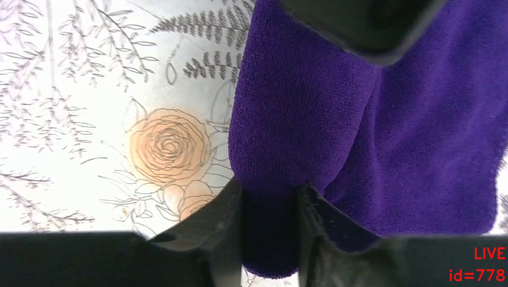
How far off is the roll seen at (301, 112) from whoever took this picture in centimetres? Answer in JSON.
{"value_cm": 12.4}
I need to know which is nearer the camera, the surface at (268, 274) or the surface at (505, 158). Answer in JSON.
{"value": "surface at (268, 274)"}
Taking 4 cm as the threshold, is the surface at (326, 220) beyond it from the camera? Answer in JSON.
{"value": true}
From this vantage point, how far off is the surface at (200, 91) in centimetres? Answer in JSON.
{"value_cm": 14.8}
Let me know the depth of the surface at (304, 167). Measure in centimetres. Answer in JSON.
{"value_cm": 13.0}
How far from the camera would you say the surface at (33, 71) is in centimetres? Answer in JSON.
{"value_cm": 13.5}
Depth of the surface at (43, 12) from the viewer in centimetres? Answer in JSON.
{"value_cm": 13.1}
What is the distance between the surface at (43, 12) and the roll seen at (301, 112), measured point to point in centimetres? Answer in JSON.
{"value_cm": 11.4}
